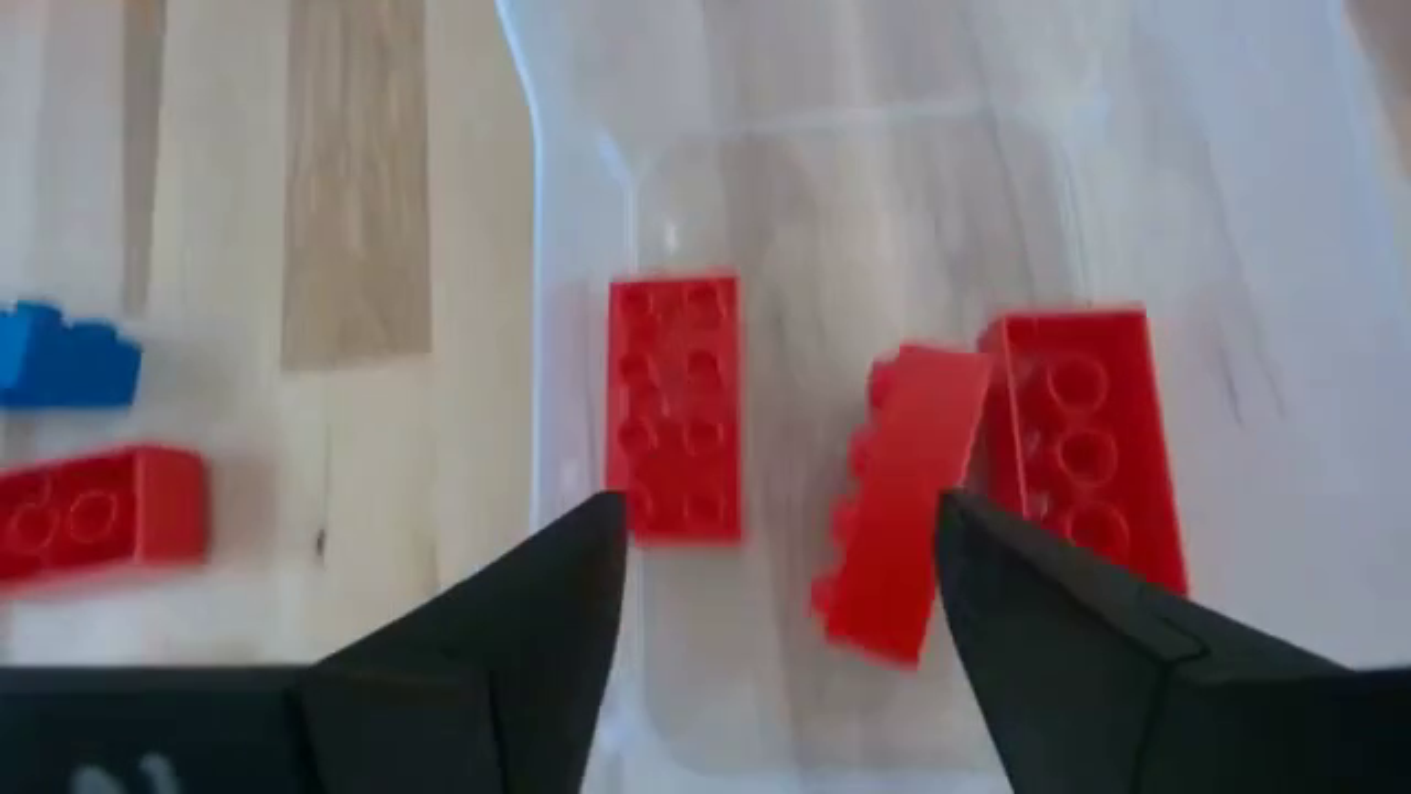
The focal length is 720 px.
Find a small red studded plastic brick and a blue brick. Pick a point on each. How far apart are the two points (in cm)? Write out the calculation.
Small red studded plastic brick: at (673, 318), depth ≈ 16.6 cm
Blue brick: at (71, 365), depth ≈ 18.9 cm
Difference in the image plane ≈ 16.3 cm
Depth difference = 18.9 - 16.6 = 2.3 cm
Distance = √(difference in the image plane² + depth difference²) = √(16.3² + 2.3²) = 16.5 cm
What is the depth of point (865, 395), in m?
0.184
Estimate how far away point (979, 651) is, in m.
0.089
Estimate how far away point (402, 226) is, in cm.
21.0
